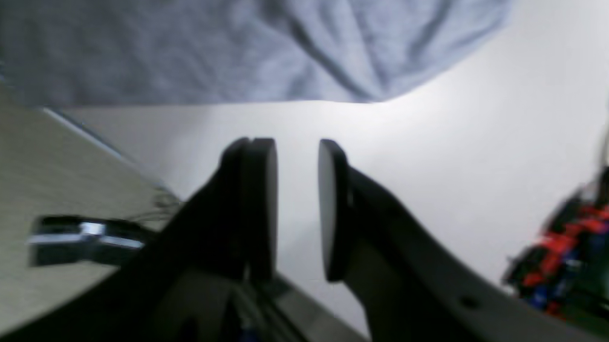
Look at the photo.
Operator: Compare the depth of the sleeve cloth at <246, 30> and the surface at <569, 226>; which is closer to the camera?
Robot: the sleeve cloth at <246, 30>
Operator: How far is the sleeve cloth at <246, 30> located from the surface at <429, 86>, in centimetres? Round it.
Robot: 18cm
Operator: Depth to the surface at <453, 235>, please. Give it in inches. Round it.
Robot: 16in
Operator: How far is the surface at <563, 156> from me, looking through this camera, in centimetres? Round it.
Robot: 54cm
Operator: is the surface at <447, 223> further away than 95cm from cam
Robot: no
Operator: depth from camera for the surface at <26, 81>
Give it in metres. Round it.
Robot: 0.15m
